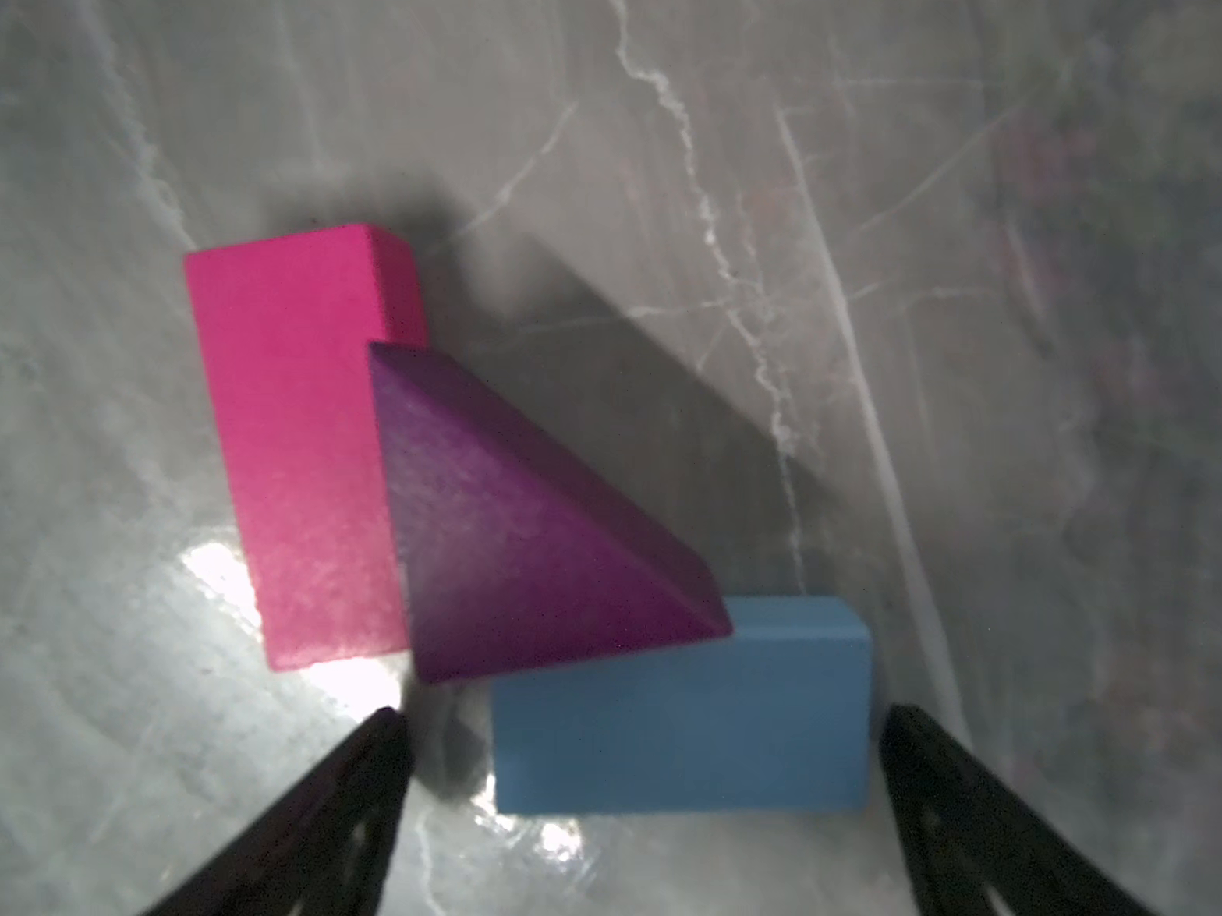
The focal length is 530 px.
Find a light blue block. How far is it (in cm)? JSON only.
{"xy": [731, 724], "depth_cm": 7.9}
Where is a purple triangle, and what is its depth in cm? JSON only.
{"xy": [544, 574], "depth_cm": 6.4}
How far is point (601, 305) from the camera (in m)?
0.089
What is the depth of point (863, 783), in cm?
8.1
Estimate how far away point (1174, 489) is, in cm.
9.6
